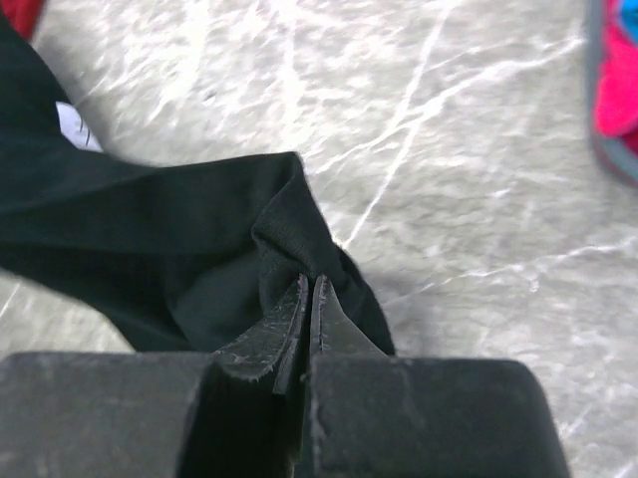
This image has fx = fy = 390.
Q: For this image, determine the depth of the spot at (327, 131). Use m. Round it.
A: 0.38 meters
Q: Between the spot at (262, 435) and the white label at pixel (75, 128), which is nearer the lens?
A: the spot at (262, 435)
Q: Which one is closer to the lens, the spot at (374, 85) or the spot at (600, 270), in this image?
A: the spot at (600, 270)
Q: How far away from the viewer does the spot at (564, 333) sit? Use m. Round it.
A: 0.32 meters
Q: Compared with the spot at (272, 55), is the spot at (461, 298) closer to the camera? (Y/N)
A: Y
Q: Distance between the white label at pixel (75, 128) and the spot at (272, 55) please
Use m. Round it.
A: 0.22 meters
